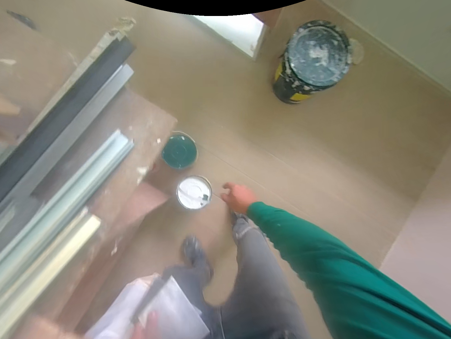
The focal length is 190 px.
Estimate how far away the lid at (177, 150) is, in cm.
97.6
